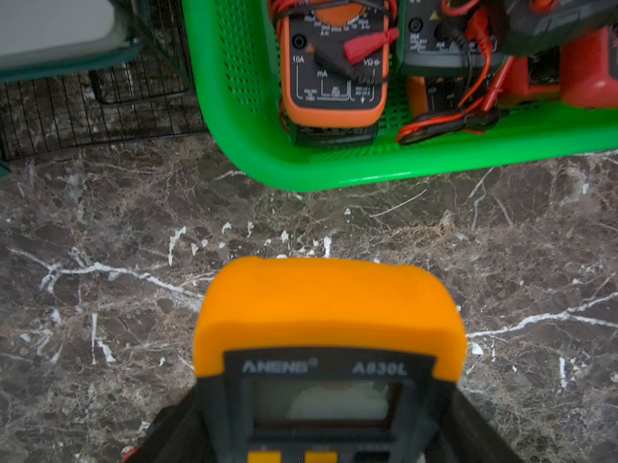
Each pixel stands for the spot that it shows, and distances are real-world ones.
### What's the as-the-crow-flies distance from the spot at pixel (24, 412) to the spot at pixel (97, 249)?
Going straight from the spot at pixel (24, 412) to the spot at pixel (97, 249) covers 196 mm.

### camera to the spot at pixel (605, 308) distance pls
Looking through the camera, the spot at pixel (605, 308) is about 288 mm away.

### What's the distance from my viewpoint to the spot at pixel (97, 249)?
The distance between the lens and the spot at pixel (97, 249) is 281 mm.

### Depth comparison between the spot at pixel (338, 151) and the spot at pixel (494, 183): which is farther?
Comparing the spot at pixel (494, 183) and the spot at pixel (338, 151), the more distant object is the spot at pixel (494, 183).

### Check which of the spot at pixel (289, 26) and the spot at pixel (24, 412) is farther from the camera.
Checking the spot at pixel (289, 26) against the spot at pixel (24, 412), the farther from the camera turns out to be the spot at pixel (24, 412).

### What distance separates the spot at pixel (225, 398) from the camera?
As far as I can tell, the spot at pixel (225, 398) is 60 mm from the camera.

